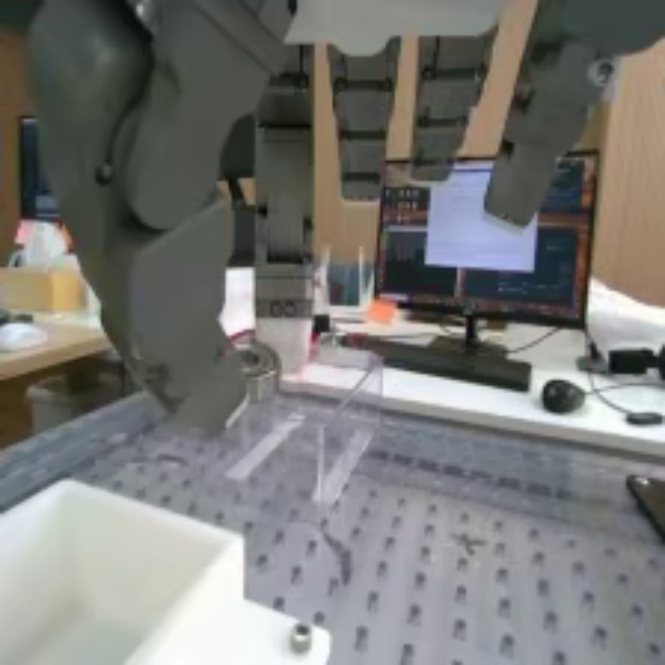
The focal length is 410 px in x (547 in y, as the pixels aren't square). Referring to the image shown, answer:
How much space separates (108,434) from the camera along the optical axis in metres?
0.396

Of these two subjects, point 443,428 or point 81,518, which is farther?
point 443,428

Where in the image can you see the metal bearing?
(259, 366)

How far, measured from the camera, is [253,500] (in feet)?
1.022

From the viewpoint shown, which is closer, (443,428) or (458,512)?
(458,512)

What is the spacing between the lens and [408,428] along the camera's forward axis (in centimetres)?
46.1

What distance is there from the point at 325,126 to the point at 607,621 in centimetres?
291.4

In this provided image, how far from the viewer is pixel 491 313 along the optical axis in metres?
1.044

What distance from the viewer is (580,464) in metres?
0.401

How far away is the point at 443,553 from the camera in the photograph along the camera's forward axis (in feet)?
0.899

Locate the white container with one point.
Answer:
(194, 571)

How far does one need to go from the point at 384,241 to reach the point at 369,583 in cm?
98.9

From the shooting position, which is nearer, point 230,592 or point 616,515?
point 230,592

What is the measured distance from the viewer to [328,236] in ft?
9.570

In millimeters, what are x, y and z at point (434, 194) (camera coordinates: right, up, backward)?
(269, 283, -1116)

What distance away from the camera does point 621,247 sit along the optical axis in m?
2.209

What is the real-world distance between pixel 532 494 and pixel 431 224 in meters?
0.844

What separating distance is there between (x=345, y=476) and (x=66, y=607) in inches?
7.93

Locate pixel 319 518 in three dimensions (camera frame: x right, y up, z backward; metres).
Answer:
(-0.013, -0.103, -0.296)
